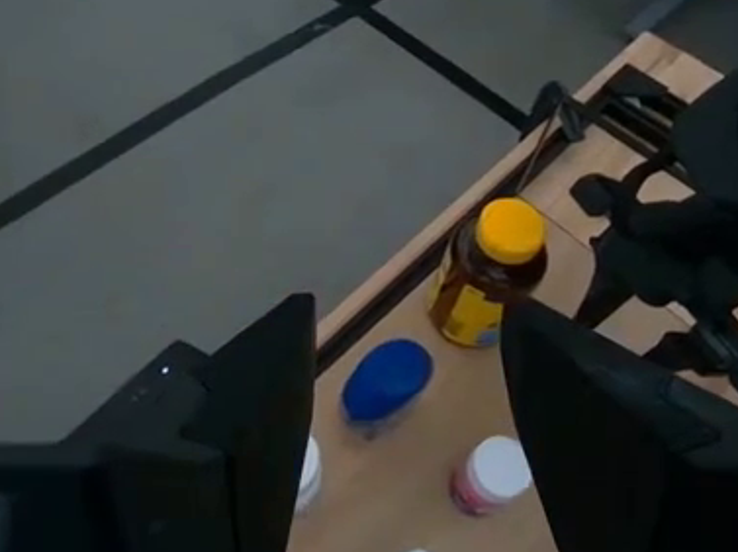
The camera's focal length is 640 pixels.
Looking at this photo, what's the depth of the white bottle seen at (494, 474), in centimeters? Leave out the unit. 40
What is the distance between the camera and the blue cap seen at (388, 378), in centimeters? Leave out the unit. 41
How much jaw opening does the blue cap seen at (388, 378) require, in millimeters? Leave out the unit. 40
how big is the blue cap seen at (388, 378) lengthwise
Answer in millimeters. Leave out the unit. 66
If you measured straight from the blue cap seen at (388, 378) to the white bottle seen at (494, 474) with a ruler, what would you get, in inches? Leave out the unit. 3
